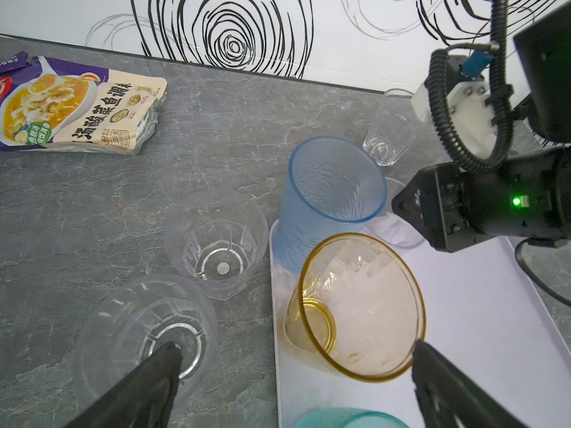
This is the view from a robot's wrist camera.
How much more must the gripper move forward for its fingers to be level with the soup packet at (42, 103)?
The soup packet at (42, 103): 27.4 cm.

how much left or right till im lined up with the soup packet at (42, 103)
It's 32.4 cm left.

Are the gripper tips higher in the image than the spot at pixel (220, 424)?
Yes.

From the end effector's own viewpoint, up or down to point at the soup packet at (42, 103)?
Direction: up.

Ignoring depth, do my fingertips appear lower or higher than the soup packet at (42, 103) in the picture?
The fingertips are lower in the picture.

